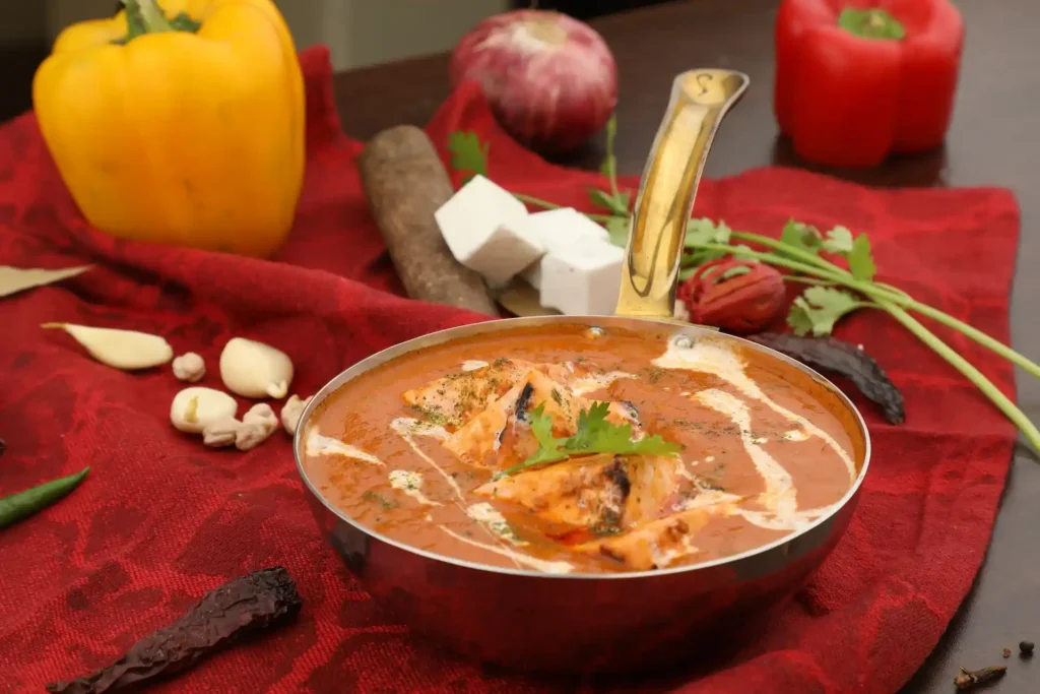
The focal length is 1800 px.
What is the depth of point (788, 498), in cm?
39.5
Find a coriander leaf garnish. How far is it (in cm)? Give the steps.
Position in the image: (587, 439)
Edge pixels: (495, 475), (680, 445)
Size in pixels = √((680 - 495)² + (475 - 445)²) = 187 px
Real size ≈ 4.1 cm
Distance = focal length · real size / size in pixels = 1800 · 4.1 / 187 = 39.5 cm
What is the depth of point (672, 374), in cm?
45.0
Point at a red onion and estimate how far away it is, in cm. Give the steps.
Position in the image: (539, 76)
Edge pixels: (463, 37), (608, 114)
Size in pixels = √((608 - 463)² + (114 - 37)²) = 164 px
Real size ≈ 6.4 cm
Distance = focal length · real size / size in pixels = 1800 · 6.4 / 164 = 70.2 cm
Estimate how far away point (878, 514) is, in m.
0.470
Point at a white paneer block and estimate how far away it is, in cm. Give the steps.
Position in the image: (486, 231)
Edge pixels: (457, 192), (519, 270)
Size in pixels = √((519 - 457)² + (270 - 192)²) = 100 px
Real size ≈ 3.2 cm
Distance = focal length · real size / size in pixels = 1800 · 3.2 / 100 = 57.6 cm
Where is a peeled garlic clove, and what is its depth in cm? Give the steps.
Position in the image: (120, 345)
Edge pixels: (42, 326), (172, 358)
Size in pixels = √((172 - 42)² + (358 - 326)²) = 134 px
Real size ≈ 4.1 cm
Distance = focal length · real size / size in pixels = 1800 · 4.1 / 134 = 55.1 cm
